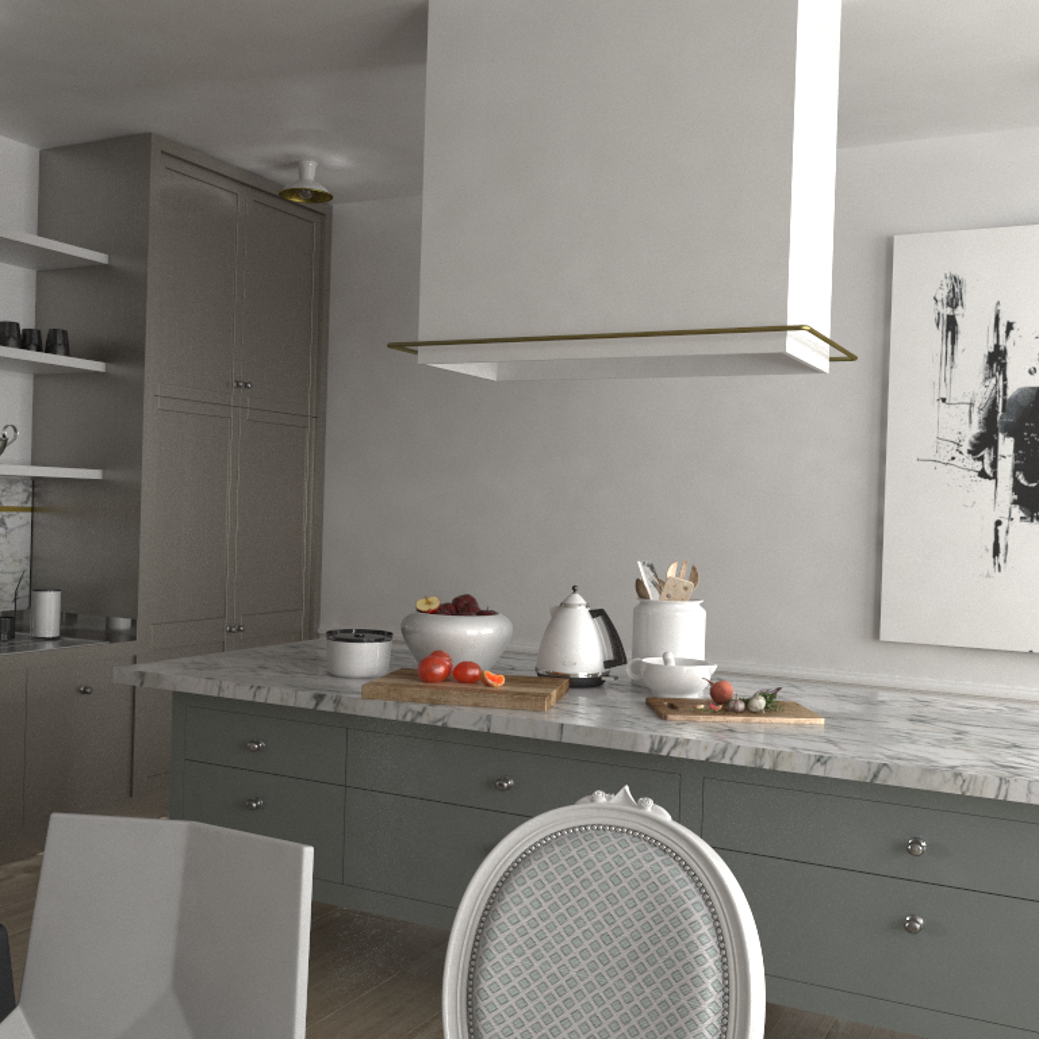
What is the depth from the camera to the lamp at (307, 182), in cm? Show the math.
Edge pixels: (280, 195), (332, 195)
Physical span across the view ≈ 19.3 cm
Apparent span = 332 - 280 = 52 px
Focal length ≈ 1200 px
Distance from the camera = focal length * physical span / apparent span = 1200 * 19.3 / 52 = 445.4 cm
